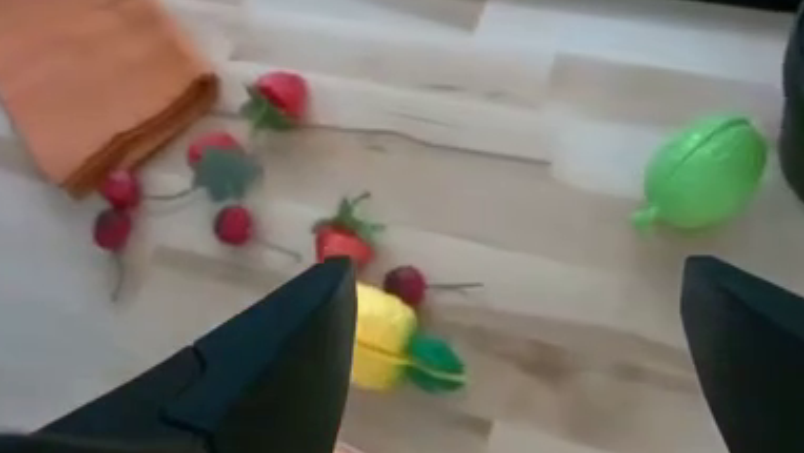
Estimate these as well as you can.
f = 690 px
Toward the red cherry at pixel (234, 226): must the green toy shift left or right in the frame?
left
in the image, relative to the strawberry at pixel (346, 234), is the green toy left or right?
right
